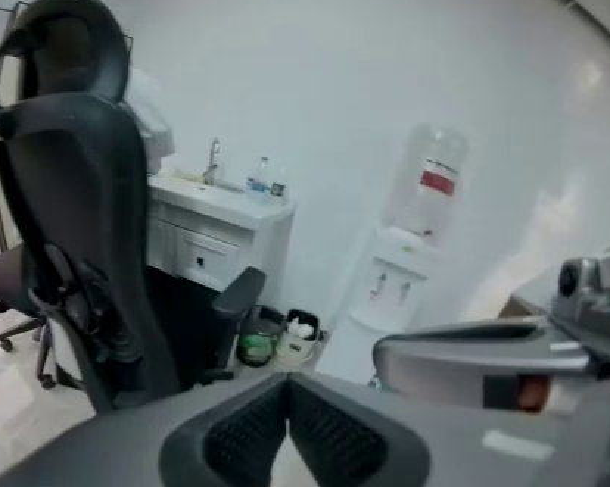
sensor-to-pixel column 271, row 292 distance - 128 centimeters
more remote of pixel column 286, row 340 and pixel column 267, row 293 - pixel column 267, row 293
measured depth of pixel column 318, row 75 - 93 centimeters
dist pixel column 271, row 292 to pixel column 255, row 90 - 109 centimeters
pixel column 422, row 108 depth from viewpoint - 90 centimeters
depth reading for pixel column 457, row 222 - 102 centimeters
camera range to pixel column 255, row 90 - 98 centimeters
